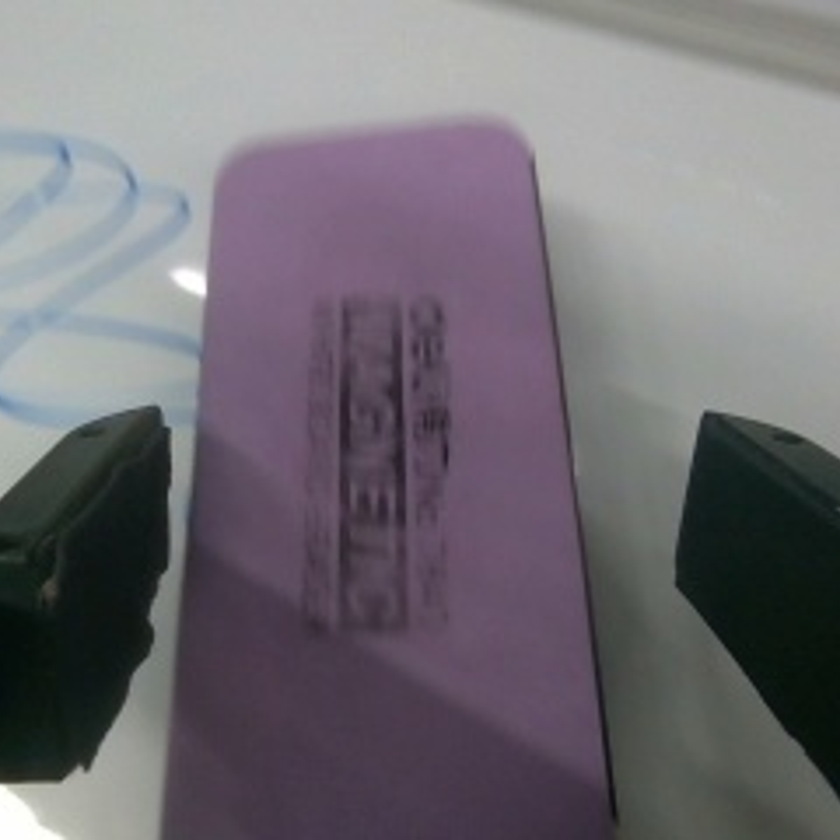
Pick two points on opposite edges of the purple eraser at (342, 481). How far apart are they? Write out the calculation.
True span ≈ 4.8 cm
Endpoints: (197, 481), (572, 481)
Span in the image = 572 - 197 = 375 px
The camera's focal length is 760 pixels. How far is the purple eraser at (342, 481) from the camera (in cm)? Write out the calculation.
Distance from the camera = focal length * true span / span in the image = 760 * 4.8 / 375 = 9.7 cm
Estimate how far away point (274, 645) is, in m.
0.096
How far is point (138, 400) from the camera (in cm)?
14.1
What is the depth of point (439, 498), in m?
0.101
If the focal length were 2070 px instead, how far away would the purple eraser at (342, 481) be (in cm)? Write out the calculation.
Distance from the camera = focal length * true span / span in the image = 2070 * 4.8 / 375 = 26.5 cm
